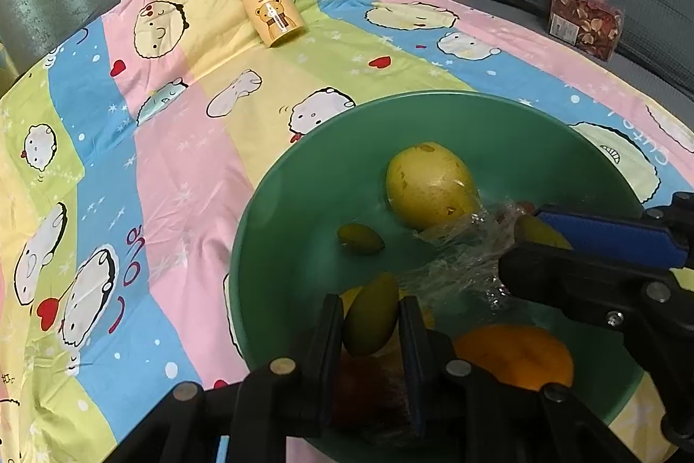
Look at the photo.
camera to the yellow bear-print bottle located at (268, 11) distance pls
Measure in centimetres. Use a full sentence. Relative to the camera, the yellow bear-print bottle located at (268, 11) sits at a depth of 36.8 centimetres.
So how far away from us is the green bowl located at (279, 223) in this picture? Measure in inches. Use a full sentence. The z-distance from the camera to the green bowl located at (279, 223) is 6.5 inches.
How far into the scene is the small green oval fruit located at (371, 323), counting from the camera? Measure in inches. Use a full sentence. From where the picture was taken, the small green oval fruit located at (371, 323) is about 4.3 inches away.
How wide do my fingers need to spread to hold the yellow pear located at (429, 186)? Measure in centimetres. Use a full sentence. The estimated width of the yellow pear located at (429, 186) is 5.1 centimetres.
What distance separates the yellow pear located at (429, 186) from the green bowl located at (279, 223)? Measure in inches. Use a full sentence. Measured in 3D, the distance from the yellow pear located at (429, 186) to the green bowl located at (279, 223) is 3.4 inches.
